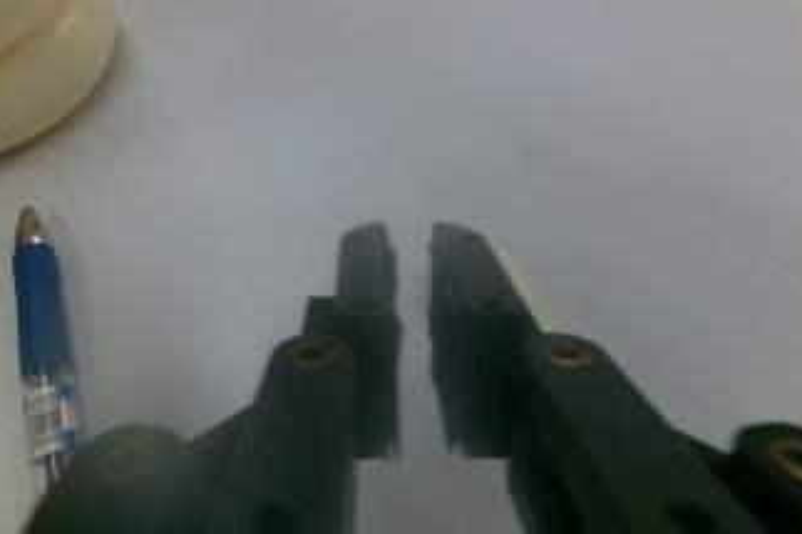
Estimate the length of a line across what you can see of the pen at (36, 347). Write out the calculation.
Real size ~ 1.3 cm
Edges: (17, 349), (69, 344)
Size in pixels = sqrt((69 - 17)**2 + (349 - 344)**2) = 52 px
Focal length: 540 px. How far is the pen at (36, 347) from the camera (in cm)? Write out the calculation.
Distance = focal length * real size / size in pixels = 540 * 1.3 / 52 = 13.5 cm
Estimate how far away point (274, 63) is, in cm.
19.9
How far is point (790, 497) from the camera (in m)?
0.050
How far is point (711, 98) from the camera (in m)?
0.188
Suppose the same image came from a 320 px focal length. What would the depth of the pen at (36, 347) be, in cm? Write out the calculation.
Distance = focal length * real size / size in pixels = 320 * 1.3 / 52 = 8.0 cm
